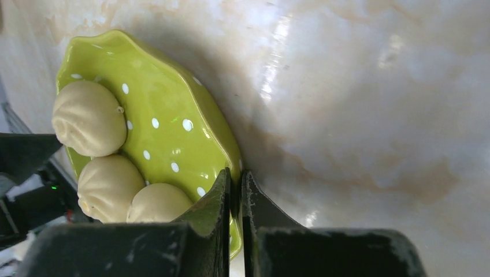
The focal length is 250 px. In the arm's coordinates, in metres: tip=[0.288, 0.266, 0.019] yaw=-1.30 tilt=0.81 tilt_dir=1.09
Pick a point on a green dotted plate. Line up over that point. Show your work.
Green dotted plate: at (181, 147)
Going straight down, the gripper lands at: (244, 170)
Offset right in the image ≈ -0.044 m
Offset up in the image ≈ 0.008 m
Image right, in the arm's axes = (cos(yaw), sin(yaw)) = (cos(-1.30), sin(-1.30)) = (0.267, -0.964)
Image up, in the arm's axes = (-sin(yaw), cos(yaw)) = (0.964, 0.267)
Move = offset right · image right + offset up · image up = -0.044 · (0.267, -0.964) + 0.008 · (0.964, 0.267) = (-0.004, 0.045) m
New position = tip + move = (0.288, 0.266) + (-0.004, 0.045) = (0.284, 0.311) m
Length of the move = √((-0.004)² + 0.045²) = 0.045 m
Lined up before the move (within 0.02 m)? 0.045 ≥ 0.02, so no
